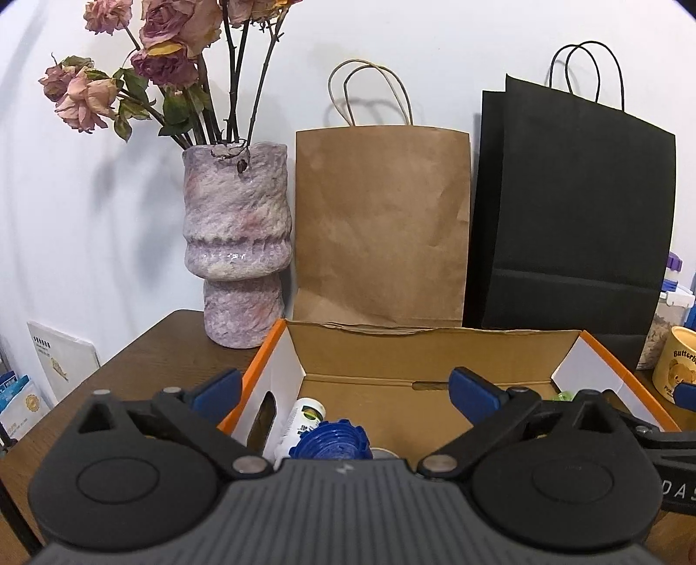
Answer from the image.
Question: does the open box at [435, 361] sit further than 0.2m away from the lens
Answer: yes

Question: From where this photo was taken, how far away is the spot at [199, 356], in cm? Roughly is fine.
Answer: approximately 36cm

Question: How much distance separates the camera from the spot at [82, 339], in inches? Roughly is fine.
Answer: approximately 24in

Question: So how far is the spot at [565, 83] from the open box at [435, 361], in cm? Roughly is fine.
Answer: approximately 41cm

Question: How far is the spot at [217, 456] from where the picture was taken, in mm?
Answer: approximately 61mm

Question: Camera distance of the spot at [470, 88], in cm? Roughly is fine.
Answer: approximately 33cm

